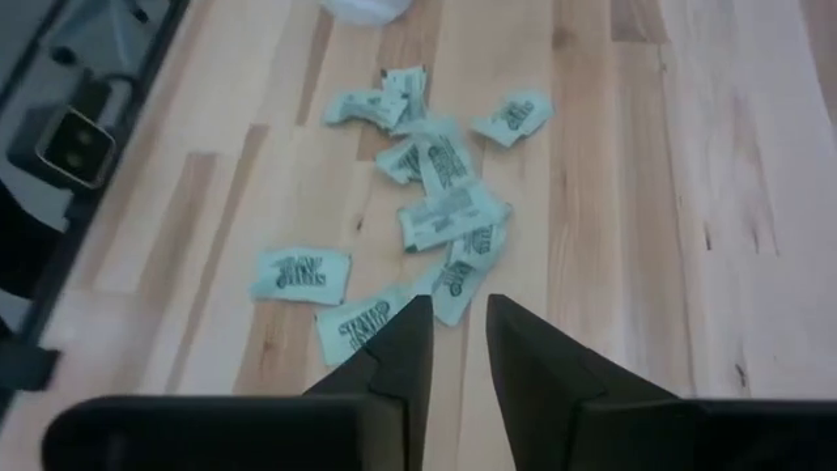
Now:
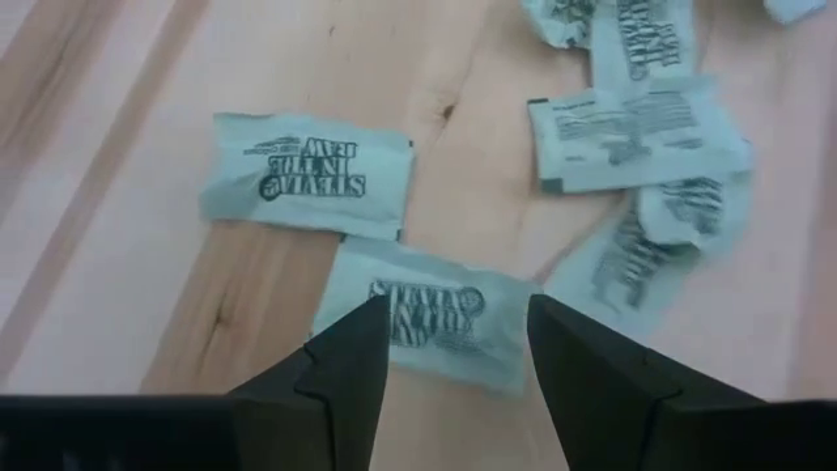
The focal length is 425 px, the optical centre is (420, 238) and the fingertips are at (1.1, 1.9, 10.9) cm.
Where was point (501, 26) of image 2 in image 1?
[379, 177]
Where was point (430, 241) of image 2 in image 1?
[359, 293]
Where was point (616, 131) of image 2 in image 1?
[437, 215]
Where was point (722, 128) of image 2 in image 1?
[487, 202]
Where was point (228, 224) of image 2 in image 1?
[263, 300]
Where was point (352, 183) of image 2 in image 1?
[319, 278]
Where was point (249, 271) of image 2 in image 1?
[276, 322]
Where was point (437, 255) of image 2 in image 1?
[363, 299]
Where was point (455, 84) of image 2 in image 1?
[361, 210]
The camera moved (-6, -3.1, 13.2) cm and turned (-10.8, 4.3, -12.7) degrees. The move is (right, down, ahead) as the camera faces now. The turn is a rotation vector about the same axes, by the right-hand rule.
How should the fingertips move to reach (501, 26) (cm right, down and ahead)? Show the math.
Match in image 1: (379, 177)
Lens distortion: small
With the camera's turn undone = (379, 177) rotated by (10.8, -4.3, 12.7) degrees = (368, 80)
Disparity in x = 368 - 501 = -133 px
Pixels from centre = 368 - 420 = -52 px
Depth = (focal length · move right - pixels from centre · move ahead) / disparity = (425 · (-6) - (-52) · 13.2) / (-133) = (-2550 - (-686.4)) / (-133) = -1863.6 / (-133) = 14.0 cm
Right of the camera = (x - centre x) · depth / focal length = (501 - 420) · 14.0 / 425 = 2.7 cm
Down from the camera = (y - centre y) · depth / focal length = (26 - 238) · 14.0 / 425 = -7.0 cm
From the fingertips = (right, down, depth) - fingertips = (2.7, -7.0, 14.0) - (1.1, 1.9, 10.9) = (1.6, -8.9, 3.1) cm
Would closing now pinch that exact spot? no
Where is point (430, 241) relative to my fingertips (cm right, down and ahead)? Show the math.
Match in image 1: (359, 293)
Lens distortion: small
With the camera's turn undone = (359, 293) rotated by (10.8, -4.3, 12.7) degrees = (325, 195)
Disparity in x = 325 - 430 = -105 px
Pixels from centre = 325 - 420 = -95 px
Depth = (focal length · move right - pixels from centre · move ahead) / disparity = (425 · (-6) - (-95) · 13.2) / (-105) = (-2550 - (-1254)) / (-105) = -1296 / (-105) = 12.3 cm
Right of the camera = (x - centre x) · depth / focal length = (430 - 420) · 12.3 / 425 = 0.3 cm
Down from the camera = (y - centre y) · depth / focal length = (241 - 238) · 12.3 / 425 = 0.1 cm
From the fingertips = (right, down, depth) - fingertips = (0.3, 0.1, 12.3) - (1.1, 1.9, 10.9) = (-0.8, -1.8, 1.4) cm
Would closing now pinch that exact spot? no
